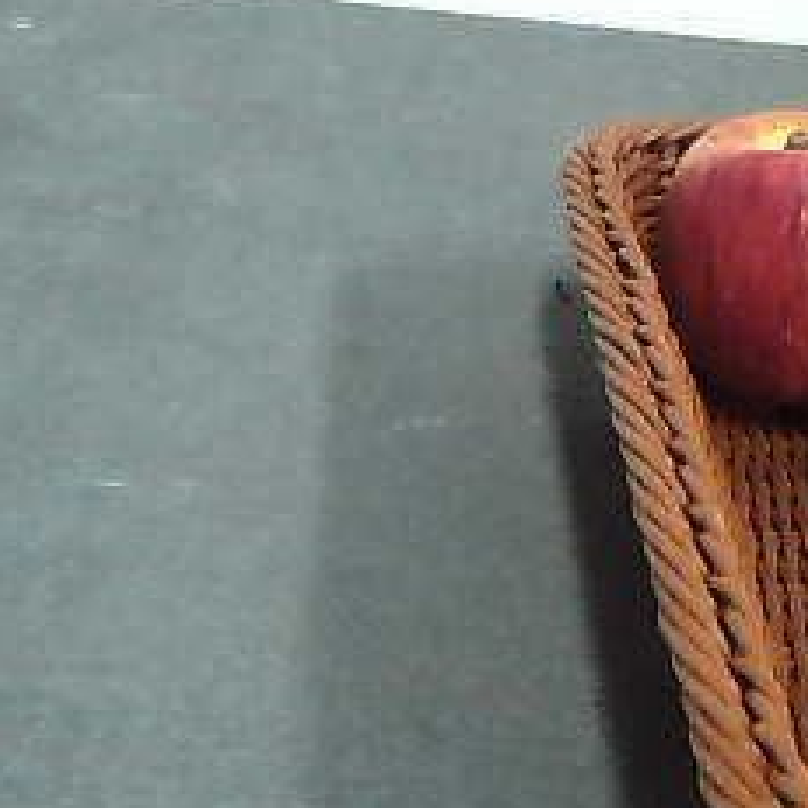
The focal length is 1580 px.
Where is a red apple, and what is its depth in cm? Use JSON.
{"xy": [799, 239], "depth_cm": 36.5}
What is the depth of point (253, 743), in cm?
30.1
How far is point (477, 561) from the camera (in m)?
0.36
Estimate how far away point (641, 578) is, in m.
0.36
